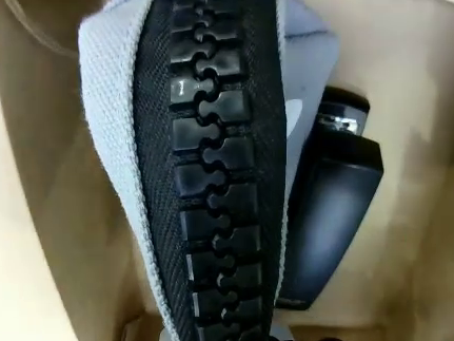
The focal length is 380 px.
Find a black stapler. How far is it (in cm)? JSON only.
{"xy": [328, 222], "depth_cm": 15.5}
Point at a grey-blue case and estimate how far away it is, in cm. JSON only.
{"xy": [210, 210], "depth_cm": 6.8}
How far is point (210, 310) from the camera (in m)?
0.072
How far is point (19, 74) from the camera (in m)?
0.108
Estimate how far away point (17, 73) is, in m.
0.107
